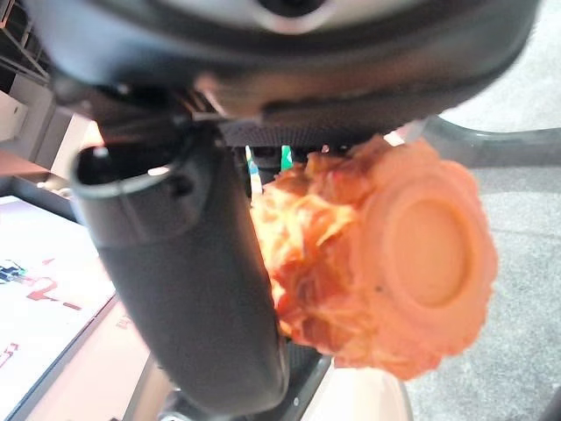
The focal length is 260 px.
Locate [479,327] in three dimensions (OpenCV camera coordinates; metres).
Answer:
(0.071, 0.040, 0.095)

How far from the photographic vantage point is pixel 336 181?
0.276 ft

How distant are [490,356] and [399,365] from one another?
484mm

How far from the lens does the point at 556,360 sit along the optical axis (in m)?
0.356

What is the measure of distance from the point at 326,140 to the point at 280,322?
6.3cm

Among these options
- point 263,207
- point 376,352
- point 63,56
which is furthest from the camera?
point 263,207

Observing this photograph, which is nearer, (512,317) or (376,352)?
(376,352)

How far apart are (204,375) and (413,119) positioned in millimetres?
85

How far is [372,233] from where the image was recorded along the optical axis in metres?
0.081

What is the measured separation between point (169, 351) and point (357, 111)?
7.2 cm

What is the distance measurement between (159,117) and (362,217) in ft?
0.197

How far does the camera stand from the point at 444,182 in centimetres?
8.7

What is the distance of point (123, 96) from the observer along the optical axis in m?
0.050

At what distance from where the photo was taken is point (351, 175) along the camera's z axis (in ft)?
0.270

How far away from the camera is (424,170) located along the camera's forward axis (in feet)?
0.279

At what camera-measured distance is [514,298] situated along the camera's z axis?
1.403 feet

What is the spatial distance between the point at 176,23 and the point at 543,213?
0.600m

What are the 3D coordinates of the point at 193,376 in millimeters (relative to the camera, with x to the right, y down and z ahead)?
(-23, 41, 68)

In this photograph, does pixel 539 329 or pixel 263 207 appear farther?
pixel 539 329

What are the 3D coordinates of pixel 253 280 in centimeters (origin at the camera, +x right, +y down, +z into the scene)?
(-0.7, 1.5, 6.5)

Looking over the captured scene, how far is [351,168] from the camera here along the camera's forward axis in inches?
3.27

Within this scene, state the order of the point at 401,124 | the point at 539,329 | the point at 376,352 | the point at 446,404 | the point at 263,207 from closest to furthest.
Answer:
the point at 401,124
the point at 376,352
the point at 263,207
the point at 539,329
the point at 446,404

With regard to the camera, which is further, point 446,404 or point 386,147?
point 446,404
